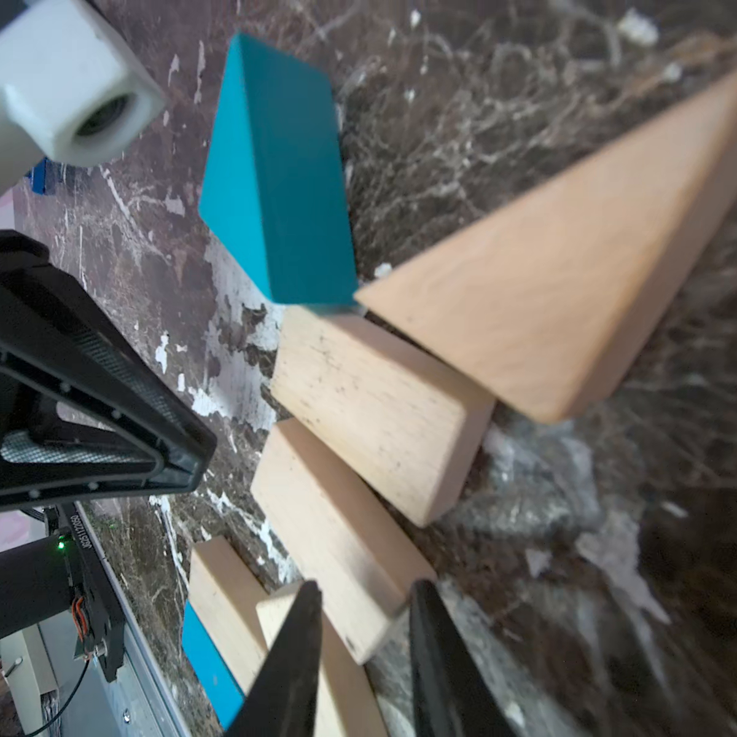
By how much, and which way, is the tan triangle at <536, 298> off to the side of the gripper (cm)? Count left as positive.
-2.2
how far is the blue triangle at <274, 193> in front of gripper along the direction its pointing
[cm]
3.9
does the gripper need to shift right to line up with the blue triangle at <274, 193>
No.
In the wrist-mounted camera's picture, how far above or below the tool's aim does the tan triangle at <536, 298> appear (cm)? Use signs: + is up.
7.2
